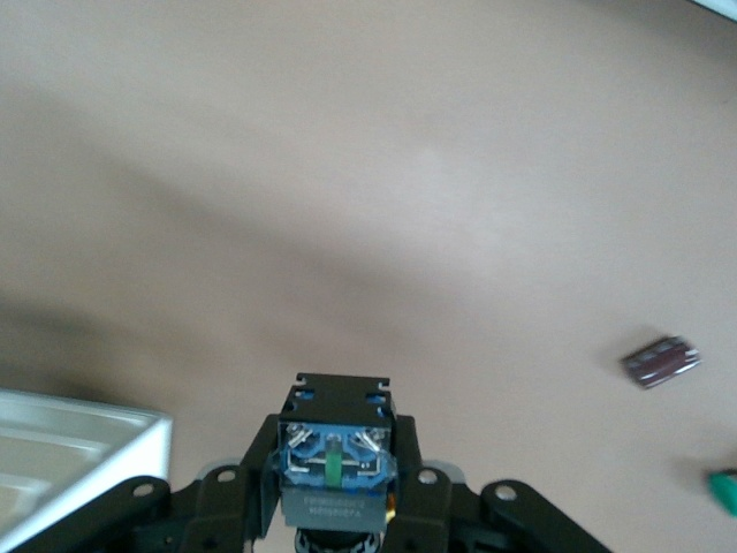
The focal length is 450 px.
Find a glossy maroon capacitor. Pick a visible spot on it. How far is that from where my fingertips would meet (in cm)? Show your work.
Where the fingertips would meet: at (342, 440), depth ≈ 16.4 cm
Glossy maroon capacitor: at (666, 357), depth ≈ 39.2 cm
Forward = object depth - fingertip depth = 39.2 - 16.4 = 22.8 cm
Right of the fingertips ≈ 27.2 cm
Down from the fingertips ≈ 1.1 cm
Straight-line distance = sqrt(forward^2 + right^2 + down^2) = sqrt(22.8^2 + 27.2^2 + 1.1^2) = 35.5 cm
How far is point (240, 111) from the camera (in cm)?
41.6
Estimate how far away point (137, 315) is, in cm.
44.8
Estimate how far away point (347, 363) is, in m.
0.439
